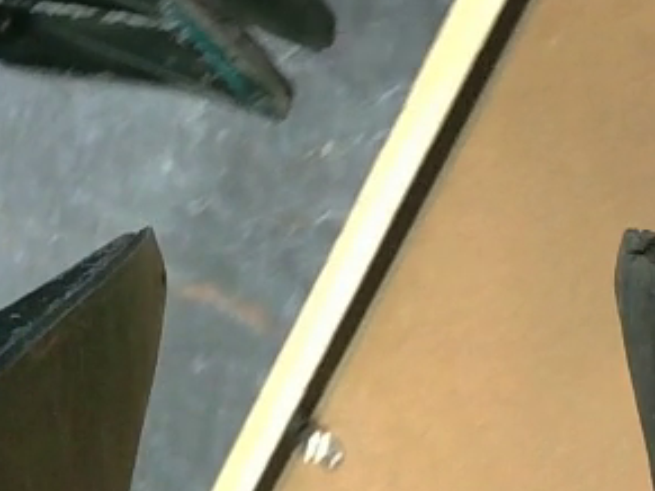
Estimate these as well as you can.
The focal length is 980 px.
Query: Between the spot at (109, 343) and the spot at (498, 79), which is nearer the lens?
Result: spot at (109, 343)
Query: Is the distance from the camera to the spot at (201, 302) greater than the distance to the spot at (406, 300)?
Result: yes
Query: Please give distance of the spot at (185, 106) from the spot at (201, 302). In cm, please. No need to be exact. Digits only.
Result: 8
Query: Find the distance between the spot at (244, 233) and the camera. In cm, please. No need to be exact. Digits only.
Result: 34
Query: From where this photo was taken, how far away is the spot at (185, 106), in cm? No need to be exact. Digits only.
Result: 37
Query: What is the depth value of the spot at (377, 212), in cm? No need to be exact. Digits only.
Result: 25
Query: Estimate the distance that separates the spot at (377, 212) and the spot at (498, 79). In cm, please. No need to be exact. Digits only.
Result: 5
